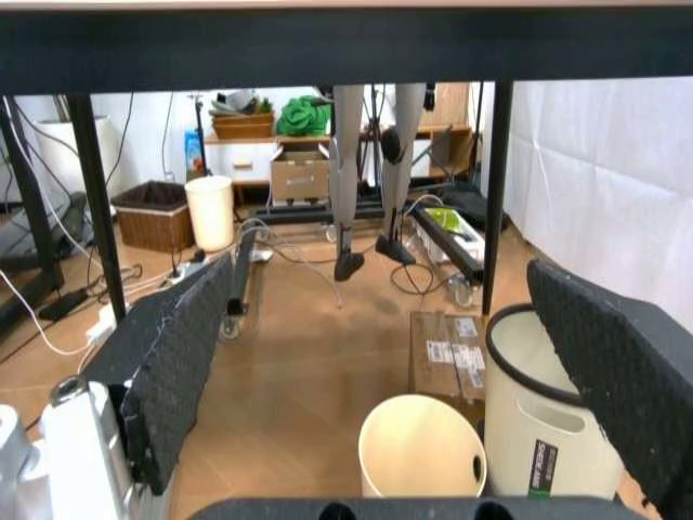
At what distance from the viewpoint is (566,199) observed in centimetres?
158.5

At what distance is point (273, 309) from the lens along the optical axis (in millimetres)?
1524

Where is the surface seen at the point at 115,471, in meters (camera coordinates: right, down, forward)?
(-0.041, 0.028, 0.062)

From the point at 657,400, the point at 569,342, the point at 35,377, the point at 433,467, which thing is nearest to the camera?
the point at 657,400

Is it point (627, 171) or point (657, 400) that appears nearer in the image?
point (657, 400)

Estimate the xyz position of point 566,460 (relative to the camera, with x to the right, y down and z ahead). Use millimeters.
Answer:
(318, 211, 497)

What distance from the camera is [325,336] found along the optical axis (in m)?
1.374

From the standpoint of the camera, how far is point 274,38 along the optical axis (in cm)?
24.7

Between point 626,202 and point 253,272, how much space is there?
5.258 feet

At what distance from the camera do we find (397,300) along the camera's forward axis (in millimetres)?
1578

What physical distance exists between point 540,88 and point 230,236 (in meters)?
1.722

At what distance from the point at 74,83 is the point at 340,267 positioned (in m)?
1.074

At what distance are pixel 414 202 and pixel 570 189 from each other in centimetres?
82.1

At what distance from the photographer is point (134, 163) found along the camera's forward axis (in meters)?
2.516

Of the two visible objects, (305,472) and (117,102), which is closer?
(305,472)

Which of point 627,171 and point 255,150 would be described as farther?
point 255,150

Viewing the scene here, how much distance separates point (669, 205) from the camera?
1.153 m

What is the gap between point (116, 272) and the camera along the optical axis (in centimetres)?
104.6

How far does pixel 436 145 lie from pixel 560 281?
256.6 cm

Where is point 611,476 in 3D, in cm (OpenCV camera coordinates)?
(38.8, 23.1, 50.5)

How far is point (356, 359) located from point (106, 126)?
2050 millimetres

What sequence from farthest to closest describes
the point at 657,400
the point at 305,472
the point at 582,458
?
the point at 305,472 → the point at 582,458 → the point at 657,400

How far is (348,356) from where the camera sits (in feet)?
4.198
